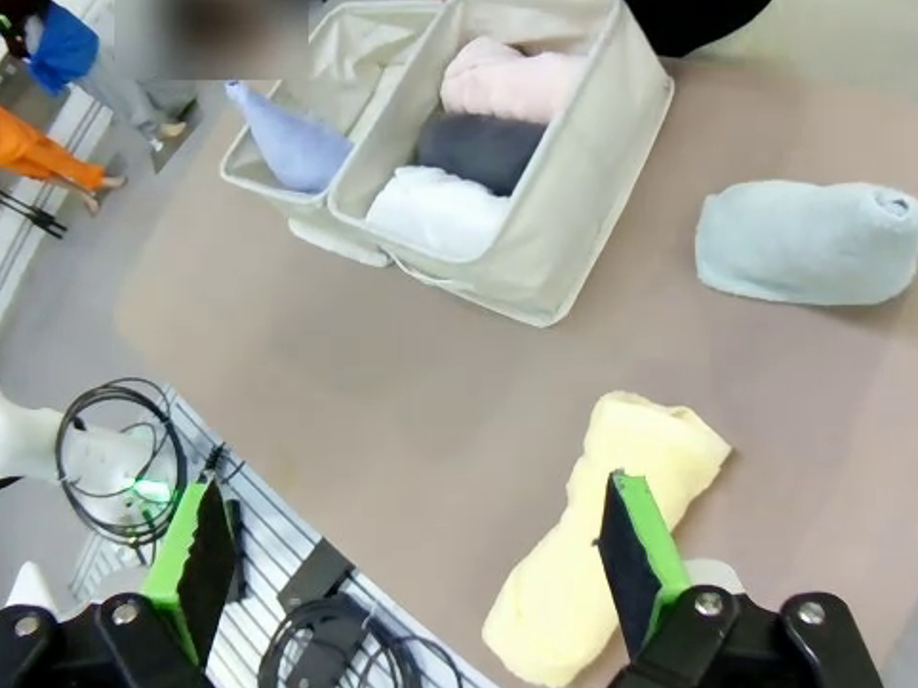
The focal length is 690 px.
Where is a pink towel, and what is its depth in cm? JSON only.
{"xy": [490, 79], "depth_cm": 62.1}
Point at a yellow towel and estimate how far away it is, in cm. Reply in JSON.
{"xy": [549, 626], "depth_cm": 44.1}
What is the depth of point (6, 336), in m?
3.85
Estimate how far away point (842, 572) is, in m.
0.39
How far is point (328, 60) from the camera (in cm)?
86.7
